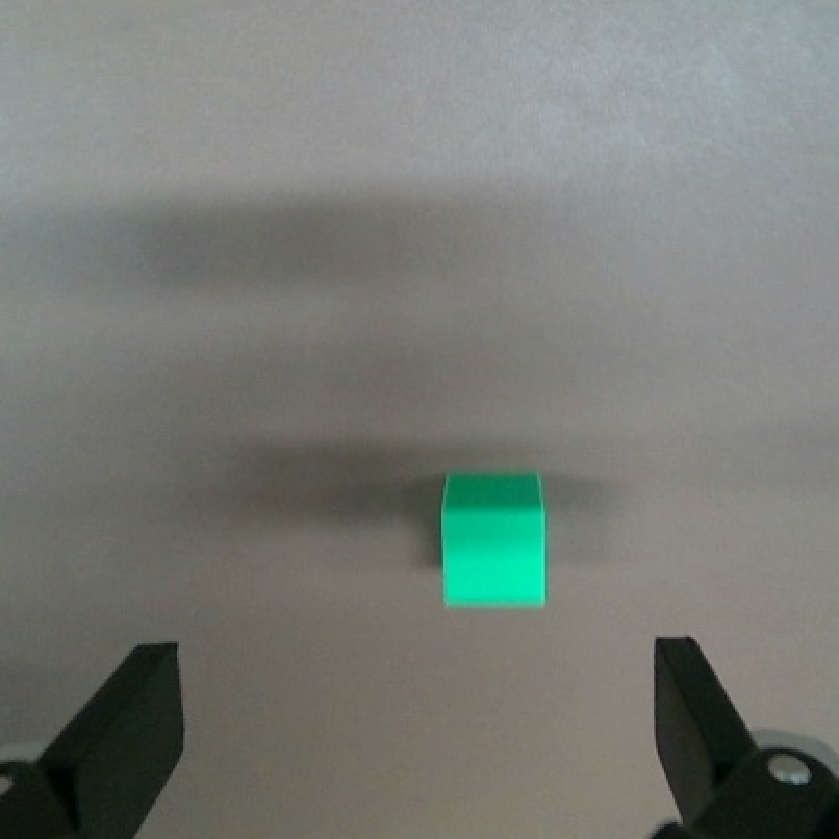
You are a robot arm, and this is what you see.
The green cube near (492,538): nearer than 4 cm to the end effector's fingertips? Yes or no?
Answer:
no
